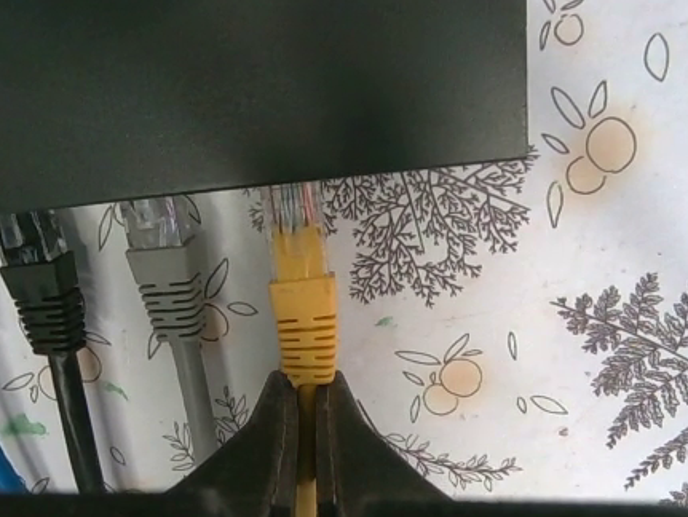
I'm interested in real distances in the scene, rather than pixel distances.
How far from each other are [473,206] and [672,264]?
4.5 cm

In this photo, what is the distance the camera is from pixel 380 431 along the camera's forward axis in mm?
153

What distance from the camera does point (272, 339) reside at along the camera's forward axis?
148mm

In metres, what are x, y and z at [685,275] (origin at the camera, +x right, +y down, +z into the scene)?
(0.074, 0.004, 0.138)

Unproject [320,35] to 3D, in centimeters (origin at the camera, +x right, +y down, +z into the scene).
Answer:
(-0.4, -3.6, 10.3)

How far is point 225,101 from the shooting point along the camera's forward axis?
4.21 inches

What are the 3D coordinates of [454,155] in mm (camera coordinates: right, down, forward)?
(19, -17, 109)

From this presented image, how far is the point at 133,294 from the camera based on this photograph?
0.147 m

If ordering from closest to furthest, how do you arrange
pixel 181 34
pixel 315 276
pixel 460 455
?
pixel 181 34 → pixel 315 276 → pixel 460 455

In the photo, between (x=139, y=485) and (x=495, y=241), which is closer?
(x=495, y=241)

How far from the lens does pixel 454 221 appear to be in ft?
0.452

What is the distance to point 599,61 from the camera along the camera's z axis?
127 mm

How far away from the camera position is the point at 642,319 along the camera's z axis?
0.141 m

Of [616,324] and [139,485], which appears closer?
[616,324]

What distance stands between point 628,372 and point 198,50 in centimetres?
11.5

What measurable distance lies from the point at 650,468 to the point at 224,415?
10.5 centimetres

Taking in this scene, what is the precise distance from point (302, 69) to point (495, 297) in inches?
2.67

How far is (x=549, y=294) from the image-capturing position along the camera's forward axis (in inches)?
5.55

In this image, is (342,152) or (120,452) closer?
(342,152)

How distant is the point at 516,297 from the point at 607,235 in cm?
2.3

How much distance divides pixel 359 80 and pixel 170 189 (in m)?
0.038

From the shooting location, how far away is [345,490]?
7.7cm

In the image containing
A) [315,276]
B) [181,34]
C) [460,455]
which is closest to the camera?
[181,34]
